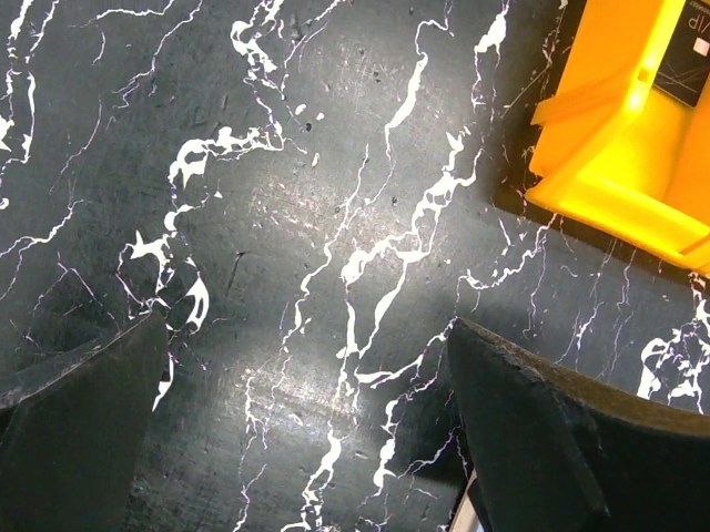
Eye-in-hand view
how far the surface at (541, 478) from the surface at (606, 82)
Roughly is fine.
=> Around 9 in, point to point.
Can you see whether the surface at (541, 478) or the surface at (296, 126) is farther from the camera?
=> It would be the surface at (296, 126).
Now find how far the surface at (165, 367) is from the surface at (296, 126). Roughly is fine.
=> Roughly 6 in.
how far away is the surface at (606, 82) from the camera in this shot
Roughly is fine.
=> About 10 in from the camera.
